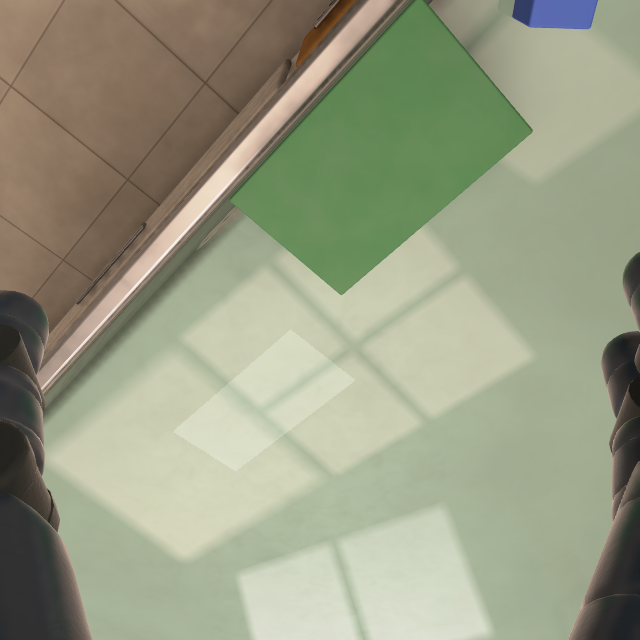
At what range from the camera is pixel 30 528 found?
0.071 meters

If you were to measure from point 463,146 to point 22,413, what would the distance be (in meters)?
0.451

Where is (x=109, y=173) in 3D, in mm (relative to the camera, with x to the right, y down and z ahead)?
(-492, -342, 1371)

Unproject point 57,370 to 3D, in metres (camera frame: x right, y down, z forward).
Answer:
(-0.301, 0.058, 0.674)

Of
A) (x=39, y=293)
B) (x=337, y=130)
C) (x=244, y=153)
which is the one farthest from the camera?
(x=39, y=293)

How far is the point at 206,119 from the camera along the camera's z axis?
1.294 meters

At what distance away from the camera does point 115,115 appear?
4.249 feet

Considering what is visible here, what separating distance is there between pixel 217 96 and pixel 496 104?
36.81 inches

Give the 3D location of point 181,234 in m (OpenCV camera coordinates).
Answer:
(-0.135, -0.083, 0.572)

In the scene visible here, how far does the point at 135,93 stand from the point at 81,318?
2.662ft

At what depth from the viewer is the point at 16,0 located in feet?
3.851

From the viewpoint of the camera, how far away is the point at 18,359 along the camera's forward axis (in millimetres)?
100

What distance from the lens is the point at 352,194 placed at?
507mm

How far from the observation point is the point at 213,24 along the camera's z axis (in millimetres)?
1187

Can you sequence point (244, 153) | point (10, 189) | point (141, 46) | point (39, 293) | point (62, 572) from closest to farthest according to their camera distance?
1. point (62, 572)
2. point (244, 153)
3. point (141, 46)
4. point (10, 189)
5. point (39, 293)

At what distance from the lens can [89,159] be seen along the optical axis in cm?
135.3

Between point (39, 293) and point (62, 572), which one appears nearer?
point (62, 572)

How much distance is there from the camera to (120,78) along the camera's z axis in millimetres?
1251

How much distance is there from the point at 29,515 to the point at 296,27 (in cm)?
127.2

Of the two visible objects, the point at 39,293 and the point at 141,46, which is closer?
the point at 141,46

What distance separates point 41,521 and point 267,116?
47.8 cm

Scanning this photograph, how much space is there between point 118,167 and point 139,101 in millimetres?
166
